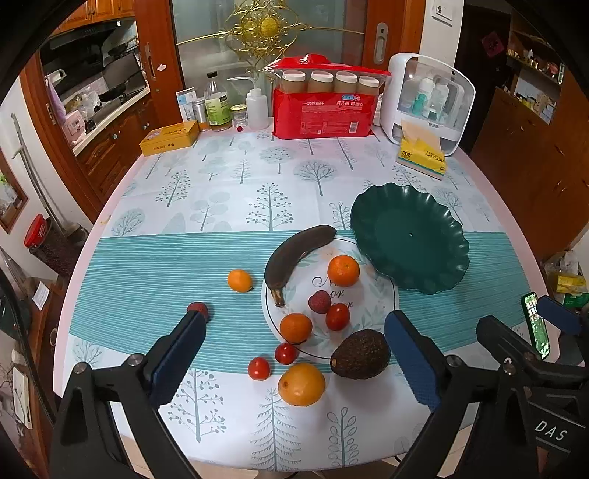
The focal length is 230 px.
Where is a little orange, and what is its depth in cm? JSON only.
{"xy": [239, 280], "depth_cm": 30.4}
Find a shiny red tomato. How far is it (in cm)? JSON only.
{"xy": [337, 317], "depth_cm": 27.3}
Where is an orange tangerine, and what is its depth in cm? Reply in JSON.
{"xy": [342, 271], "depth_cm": 30.4}
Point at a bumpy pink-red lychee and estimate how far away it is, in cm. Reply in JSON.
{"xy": [318, 301], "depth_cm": 28.7}
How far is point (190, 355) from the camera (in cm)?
9.0
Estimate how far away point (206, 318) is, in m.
0.29
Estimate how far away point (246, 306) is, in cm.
30.9
